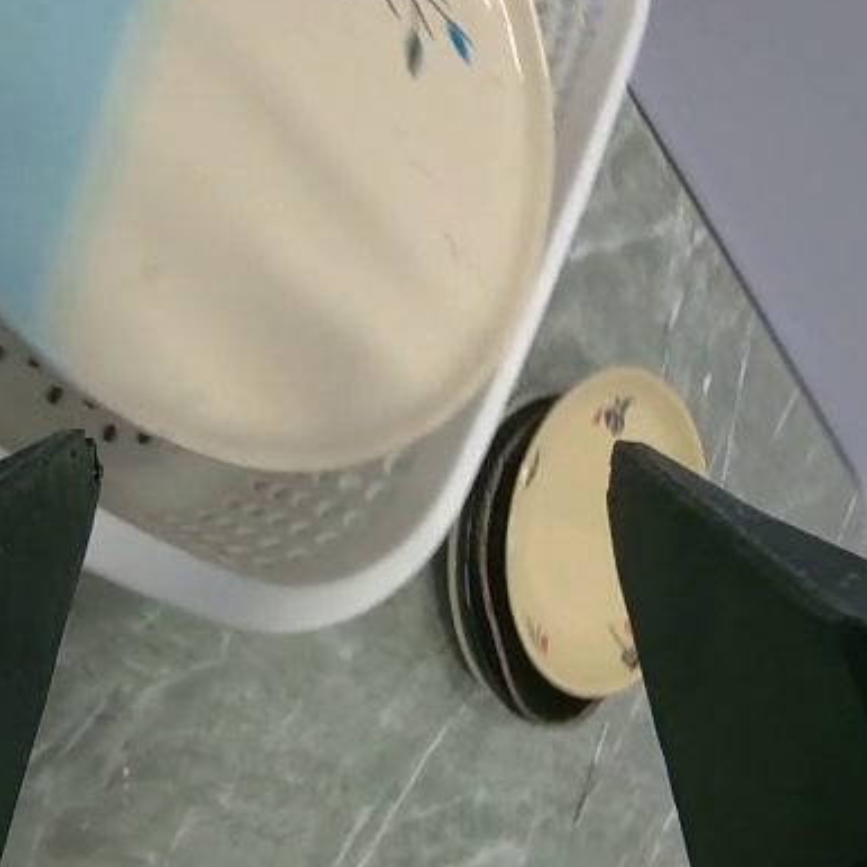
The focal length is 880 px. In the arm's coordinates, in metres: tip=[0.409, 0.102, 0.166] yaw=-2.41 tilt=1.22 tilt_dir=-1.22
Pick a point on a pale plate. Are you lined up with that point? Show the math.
Pale plate: at (198, 66)
Going straight down, the gripper lands at: (190, 464)
Error right in the image: about -0.003 m
Error up in the image: about 0.090 m
Image right, in the arm's axes = (cos(yaw), sin(yaw)) = (cos(-2.41), sin(-2.41)) = (-0.744, -0.668)
Image up, in the arm's axes = (-sin(yaw), cos(yaw)) = (0.668, -0.744)
Move = error right * image right + error up * image up = -0.003 * (-0.744, -0.668) + 0.090 * (0.668, -0.744) = (0.062, -0.065) m
New position = tip + move = (0.409, 0.102) + (0.062, -0.065) = (0.471, 0.037) m
Length of the move = sqrt(0.062^2 + (-0.065)^2) = 0.090 m
Lined up (within 0.02 m)? 0.090 >= 0.02, so no
